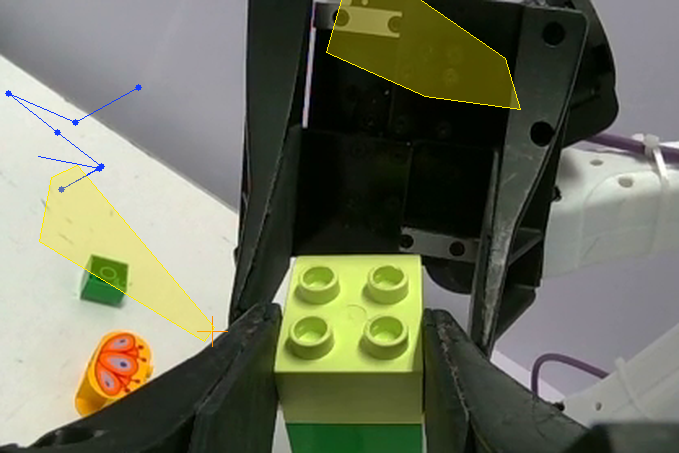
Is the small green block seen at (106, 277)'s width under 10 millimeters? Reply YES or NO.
NO.
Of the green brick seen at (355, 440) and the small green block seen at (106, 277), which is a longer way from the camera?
small green block
